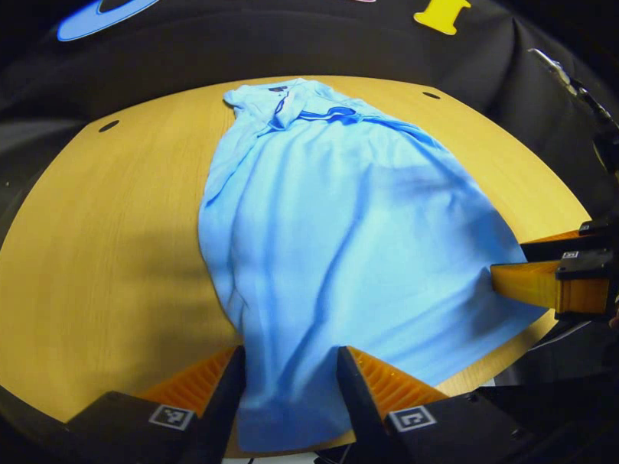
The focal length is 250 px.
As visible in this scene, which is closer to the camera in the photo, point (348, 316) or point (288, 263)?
point (348, 316)

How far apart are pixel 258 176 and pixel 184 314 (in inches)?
5.96

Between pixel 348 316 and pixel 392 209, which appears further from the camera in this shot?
pixel 392 209

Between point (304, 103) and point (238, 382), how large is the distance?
39.6 centimetres

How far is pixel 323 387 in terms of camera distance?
11.6 cm

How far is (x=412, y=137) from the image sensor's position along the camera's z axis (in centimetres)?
29.3

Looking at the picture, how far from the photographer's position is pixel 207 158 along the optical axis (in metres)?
0.255

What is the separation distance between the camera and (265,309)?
14.6cm

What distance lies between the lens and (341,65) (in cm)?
53.0

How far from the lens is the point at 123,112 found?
0.429 meters

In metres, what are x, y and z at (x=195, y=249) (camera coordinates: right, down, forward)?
(-0.087, 0.014, 0.176)

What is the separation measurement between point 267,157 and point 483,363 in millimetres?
288

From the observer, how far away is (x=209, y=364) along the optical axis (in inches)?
4.10

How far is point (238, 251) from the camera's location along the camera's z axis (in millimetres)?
172

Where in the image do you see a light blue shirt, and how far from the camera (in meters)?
(342, 228), 0.192 meters

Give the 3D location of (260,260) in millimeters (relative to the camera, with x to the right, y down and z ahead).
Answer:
(-34, 22, 169)

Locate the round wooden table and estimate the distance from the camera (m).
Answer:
(112, 257), 0.164 m

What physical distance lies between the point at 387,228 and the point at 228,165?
0.169m

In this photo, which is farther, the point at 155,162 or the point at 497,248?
the point at 155,162
